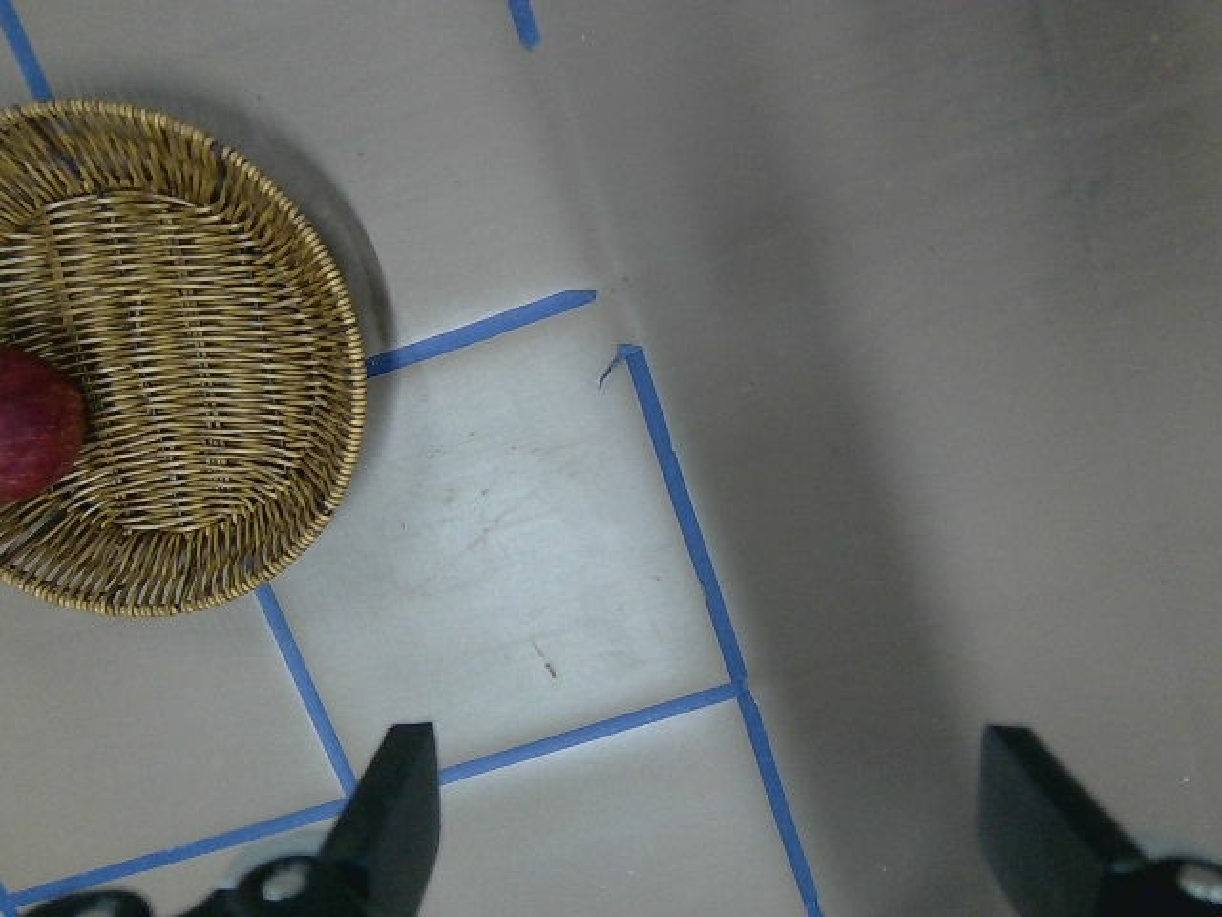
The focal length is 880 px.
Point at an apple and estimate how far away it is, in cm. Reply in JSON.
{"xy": [41, 400], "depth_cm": 41.3}
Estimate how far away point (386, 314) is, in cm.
45.1
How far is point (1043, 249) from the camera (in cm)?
44.5
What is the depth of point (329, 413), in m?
0.445
